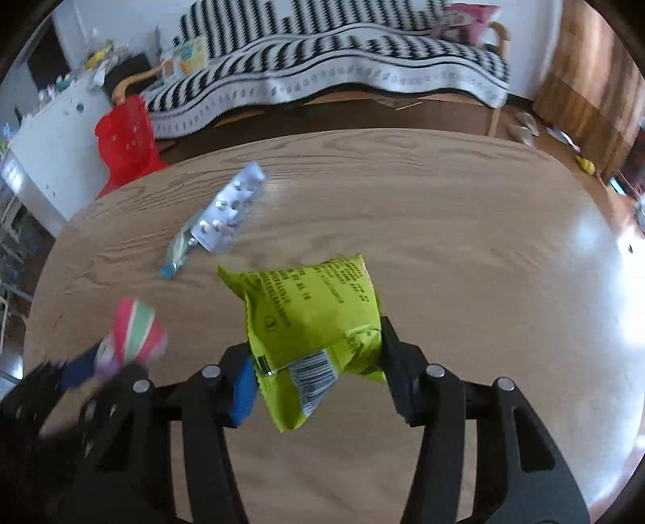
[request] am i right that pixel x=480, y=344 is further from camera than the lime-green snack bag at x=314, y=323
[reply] Yep
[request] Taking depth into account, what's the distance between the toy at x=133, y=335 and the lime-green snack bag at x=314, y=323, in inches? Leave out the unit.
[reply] 4.3
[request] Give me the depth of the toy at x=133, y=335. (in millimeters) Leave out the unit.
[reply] 107
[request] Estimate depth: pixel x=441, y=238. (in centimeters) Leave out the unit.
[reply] 20.6
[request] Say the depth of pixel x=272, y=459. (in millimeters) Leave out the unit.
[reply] 134
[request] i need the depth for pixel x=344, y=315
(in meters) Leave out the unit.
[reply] 0.097
